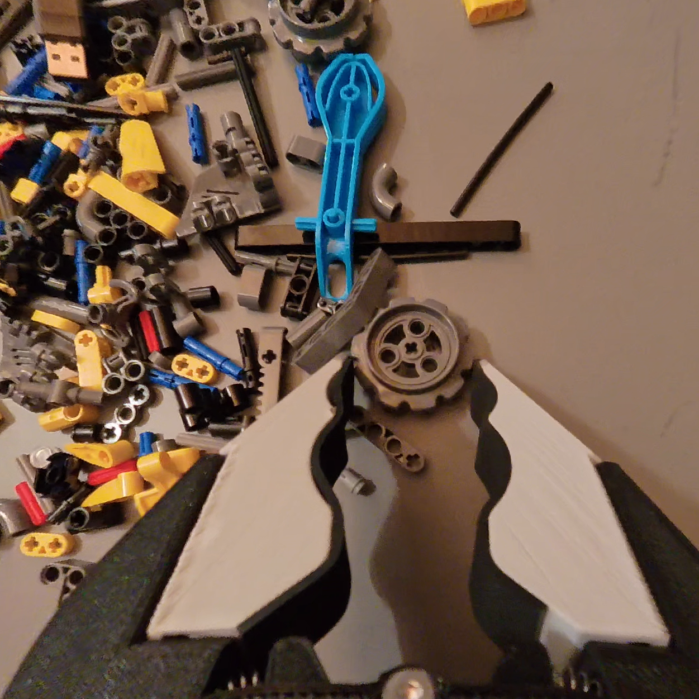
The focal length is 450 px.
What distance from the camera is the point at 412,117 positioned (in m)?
0.187

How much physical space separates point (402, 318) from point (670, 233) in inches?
4.08

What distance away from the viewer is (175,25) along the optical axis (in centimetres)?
20.7

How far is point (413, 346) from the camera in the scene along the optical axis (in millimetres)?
150

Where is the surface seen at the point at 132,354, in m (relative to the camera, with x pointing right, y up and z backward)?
(-0.074, -0.004, -0.175)

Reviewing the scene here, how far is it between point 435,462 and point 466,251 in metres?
0.077

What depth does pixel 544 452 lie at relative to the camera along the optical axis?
8.8 cm

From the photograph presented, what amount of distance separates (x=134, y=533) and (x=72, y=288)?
0.132 m

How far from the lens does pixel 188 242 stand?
18.7 cm

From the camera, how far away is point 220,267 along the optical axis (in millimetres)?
182

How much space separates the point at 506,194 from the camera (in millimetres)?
171

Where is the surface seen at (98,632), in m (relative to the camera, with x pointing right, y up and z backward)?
(-0.034, -0.039, -0.063)

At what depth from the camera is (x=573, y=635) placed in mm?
53

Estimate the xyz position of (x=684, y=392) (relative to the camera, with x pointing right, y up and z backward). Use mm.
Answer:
(115, -14, -137)

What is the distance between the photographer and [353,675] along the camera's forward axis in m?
0.132

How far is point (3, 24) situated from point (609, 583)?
29.0 centimetres
